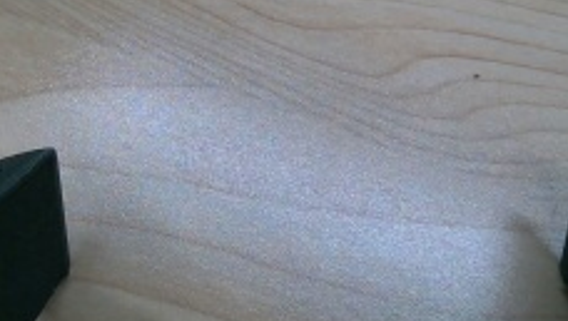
Input: distance from the point at (442, 68) to the point at (342, 277)?
A. 3 cm
B. 7 cm
Output: B
Input: Tell me how far into the scene the point at (138, 165) sits, measured from the camera.
A. 13 cm
B. 7 cm
Output: A
Input: distance from camera to the point at (245, 93)?
A. 7 cm
B. 14 cm
C. 4 cm
D. 29 cm
Output: B
